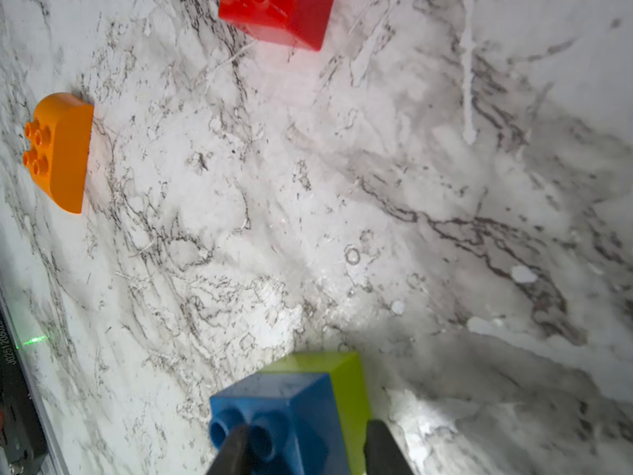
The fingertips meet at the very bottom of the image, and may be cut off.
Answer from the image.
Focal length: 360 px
Q1. In the end effector's frame, what displacement reaches the blue brick in cm? Use signs: + is right and up and forward.
A1. (-0.6, 1.7, 0.0)

